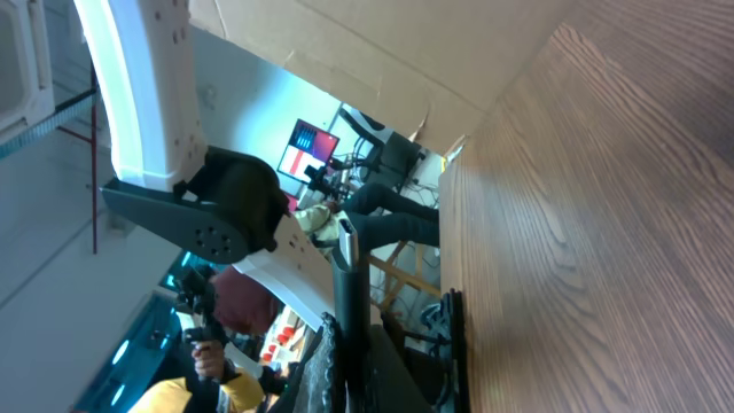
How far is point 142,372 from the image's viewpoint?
4919 millimetres

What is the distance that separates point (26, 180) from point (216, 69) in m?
2.29

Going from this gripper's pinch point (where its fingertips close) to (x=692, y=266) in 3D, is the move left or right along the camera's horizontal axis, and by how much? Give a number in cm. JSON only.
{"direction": "right", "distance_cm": 26.5}

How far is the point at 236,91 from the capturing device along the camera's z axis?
4.33 m

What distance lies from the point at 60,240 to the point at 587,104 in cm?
572.8

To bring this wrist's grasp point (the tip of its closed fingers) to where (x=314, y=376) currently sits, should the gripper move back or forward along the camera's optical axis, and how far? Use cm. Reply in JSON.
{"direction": "back", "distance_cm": 2.9}

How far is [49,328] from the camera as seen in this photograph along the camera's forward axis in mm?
4253

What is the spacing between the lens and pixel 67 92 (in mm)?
3445

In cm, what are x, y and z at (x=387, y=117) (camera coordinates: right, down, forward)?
(5.4, -20.1, 85.7)

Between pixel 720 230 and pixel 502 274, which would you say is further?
pixel 502 274

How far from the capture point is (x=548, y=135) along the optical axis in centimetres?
55.9

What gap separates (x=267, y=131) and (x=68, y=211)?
2.69 meters

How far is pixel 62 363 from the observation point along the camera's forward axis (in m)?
4.28

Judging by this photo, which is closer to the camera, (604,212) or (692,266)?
(692,266)

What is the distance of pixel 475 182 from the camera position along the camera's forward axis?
71.1 cm

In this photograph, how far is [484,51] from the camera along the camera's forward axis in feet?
2.45

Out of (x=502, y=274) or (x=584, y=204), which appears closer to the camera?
(x=584, y=204)

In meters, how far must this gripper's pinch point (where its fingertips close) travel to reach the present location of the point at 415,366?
0.42

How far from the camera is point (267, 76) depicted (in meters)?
4.22

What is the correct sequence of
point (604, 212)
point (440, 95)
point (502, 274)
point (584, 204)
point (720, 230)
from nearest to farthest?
point (720, 230)
point (604, 212)
point (584, 204)
point (502, 274)
point (440, 95)

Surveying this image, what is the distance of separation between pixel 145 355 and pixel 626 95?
6063 millimetres

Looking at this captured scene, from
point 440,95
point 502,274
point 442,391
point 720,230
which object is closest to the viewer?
point 720,230

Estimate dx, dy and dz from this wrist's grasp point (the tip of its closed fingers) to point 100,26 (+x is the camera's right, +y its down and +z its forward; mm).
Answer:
(-164, -146, 135)

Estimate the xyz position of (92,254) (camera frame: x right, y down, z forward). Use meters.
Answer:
(-3.574, 0.649, 4.856)

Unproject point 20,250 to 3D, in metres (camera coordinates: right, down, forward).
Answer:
(-3.731, 0.498, 4.003)

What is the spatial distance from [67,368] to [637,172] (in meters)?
5.77

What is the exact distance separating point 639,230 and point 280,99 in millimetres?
4334
